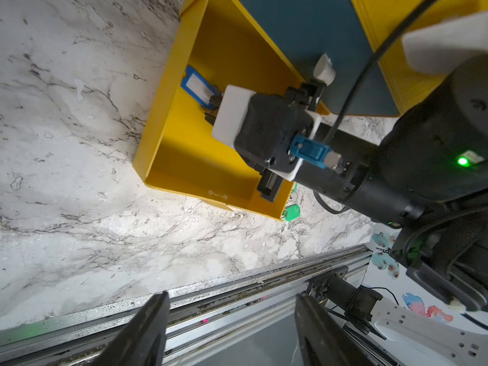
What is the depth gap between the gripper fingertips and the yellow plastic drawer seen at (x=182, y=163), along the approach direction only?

162 millimeters from the fingertips.

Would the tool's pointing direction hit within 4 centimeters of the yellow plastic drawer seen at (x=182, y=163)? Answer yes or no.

No.

